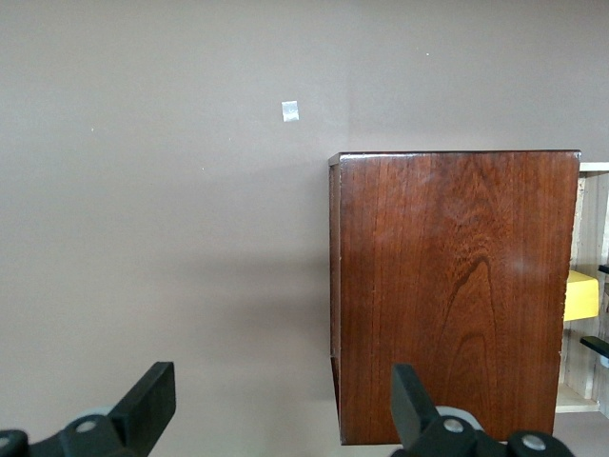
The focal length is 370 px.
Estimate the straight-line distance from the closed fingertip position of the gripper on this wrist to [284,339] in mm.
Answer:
490

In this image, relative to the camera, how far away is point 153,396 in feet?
0.43

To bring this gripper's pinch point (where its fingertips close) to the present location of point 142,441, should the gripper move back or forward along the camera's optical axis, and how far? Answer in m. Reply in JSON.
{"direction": "back", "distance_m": 0.036}

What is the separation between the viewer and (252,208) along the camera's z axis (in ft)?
1.97

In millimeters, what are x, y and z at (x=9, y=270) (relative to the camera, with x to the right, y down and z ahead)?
(-500, 64, 614)

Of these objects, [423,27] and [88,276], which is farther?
[88,276]

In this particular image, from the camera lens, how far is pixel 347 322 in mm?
413

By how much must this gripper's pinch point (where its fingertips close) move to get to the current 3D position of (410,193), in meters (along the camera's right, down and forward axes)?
(0.119, -0.103, 0.226)

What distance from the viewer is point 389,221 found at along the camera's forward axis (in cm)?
39.4

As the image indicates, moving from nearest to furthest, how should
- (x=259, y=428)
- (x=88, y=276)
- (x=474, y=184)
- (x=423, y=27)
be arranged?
(x=474, y=184)
(x=423, y=27)
(x=88, y=276)
(x=259, y=428)

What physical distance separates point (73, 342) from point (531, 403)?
0.70 metres

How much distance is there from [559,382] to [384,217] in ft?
1.25

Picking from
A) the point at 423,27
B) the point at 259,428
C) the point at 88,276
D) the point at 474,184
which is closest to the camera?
the point at 474,184

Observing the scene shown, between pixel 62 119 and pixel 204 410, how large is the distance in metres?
0.54

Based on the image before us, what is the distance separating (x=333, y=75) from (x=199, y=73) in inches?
8.16

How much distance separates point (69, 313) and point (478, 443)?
701 mm

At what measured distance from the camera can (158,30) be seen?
0.56 m

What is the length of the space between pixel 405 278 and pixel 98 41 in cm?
56.8

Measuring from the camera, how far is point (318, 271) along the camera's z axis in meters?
0.62

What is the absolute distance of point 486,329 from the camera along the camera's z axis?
416mm

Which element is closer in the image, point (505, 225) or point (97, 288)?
point (505, 225)

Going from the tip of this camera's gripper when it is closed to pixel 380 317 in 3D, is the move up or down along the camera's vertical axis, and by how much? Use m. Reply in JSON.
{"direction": "down", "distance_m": 0.033}

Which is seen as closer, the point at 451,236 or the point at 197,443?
the point at 451,236

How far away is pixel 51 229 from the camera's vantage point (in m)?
0.60

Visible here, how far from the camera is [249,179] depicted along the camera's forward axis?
59.4cm

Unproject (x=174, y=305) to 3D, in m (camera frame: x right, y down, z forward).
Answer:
(-0.226, 0.123, 0.626)

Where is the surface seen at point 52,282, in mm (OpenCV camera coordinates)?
(-431, 84, 618)
